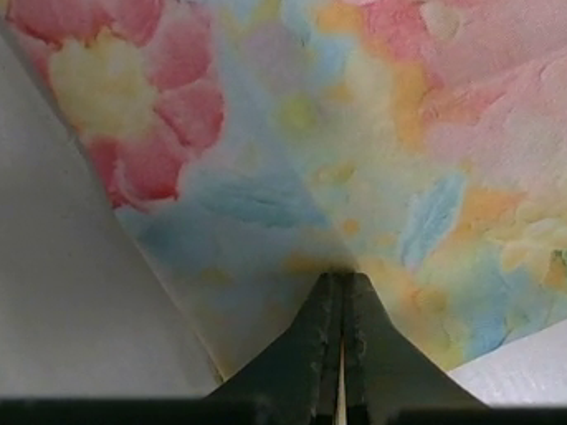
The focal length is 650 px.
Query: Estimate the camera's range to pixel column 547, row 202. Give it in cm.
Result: In camera coordinates, pixel column 547, row 202 has a depth of 15.0 cm.
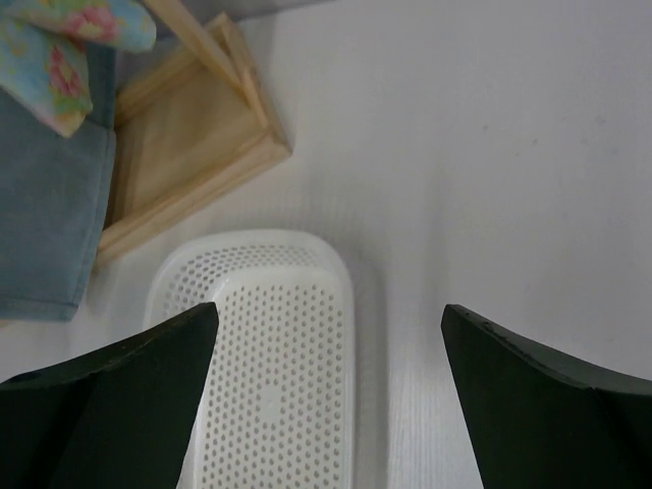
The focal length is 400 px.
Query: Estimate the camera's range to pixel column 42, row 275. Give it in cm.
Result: In camera coordinates, pixel column 42, row 275 has a depth of 48.1 cm.
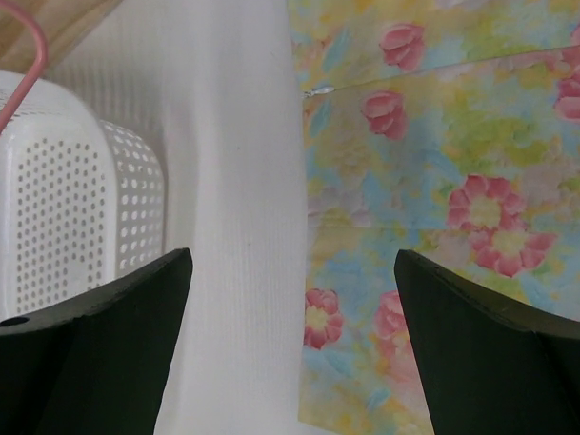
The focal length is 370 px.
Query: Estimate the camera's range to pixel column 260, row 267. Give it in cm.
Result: In camera coordinates, pixel column 260, row 267 has a depth of 29.8 cm.
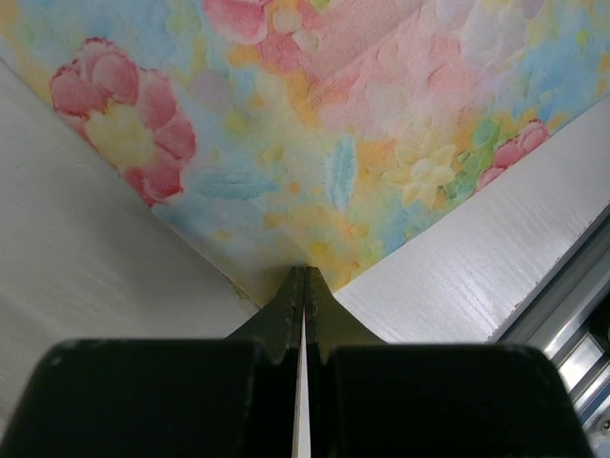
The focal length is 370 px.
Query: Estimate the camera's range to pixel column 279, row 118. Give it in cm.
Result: In camera coordinates, pixel column 279, row 118 has a depth of 12.5 cm.
